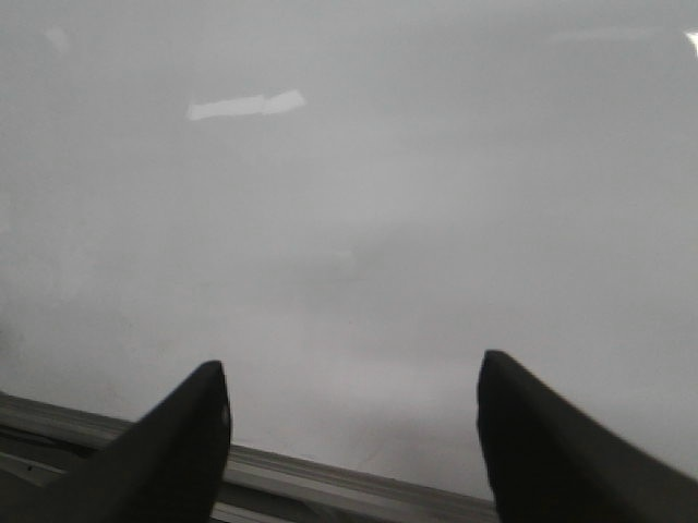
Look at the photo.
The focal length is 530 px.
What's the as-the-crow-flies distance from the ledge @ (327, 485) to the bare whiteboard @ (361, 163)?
Around 14.1 centimetres
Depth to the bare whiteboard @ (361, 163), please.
Around 19.9 centimetres
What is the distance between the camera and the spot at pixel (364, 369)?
Around 21.8 centimetres
